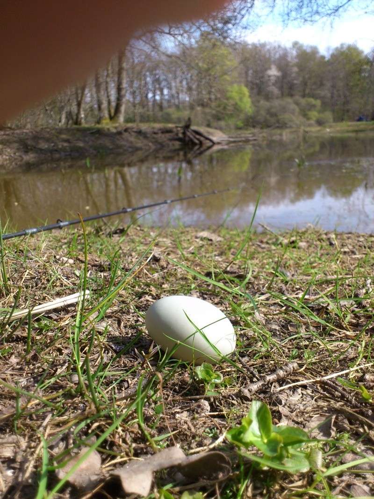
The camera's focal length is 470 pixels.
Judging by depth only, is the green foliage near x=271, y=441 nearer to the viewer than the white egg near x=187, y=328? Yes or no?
Yes
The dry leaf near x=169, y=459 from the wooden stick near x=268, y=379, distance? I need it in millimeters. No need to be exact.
87
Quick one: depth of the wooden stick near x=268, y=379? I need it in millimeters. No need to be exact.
285
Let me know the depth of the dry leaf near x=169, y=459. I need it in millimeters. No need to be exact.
224
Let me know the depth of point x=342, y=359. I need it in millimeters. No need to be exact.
309
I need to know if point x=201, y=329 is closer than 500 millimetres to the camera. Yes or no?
Yes
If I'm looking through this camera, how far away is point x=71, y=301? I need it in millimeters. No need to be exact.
328
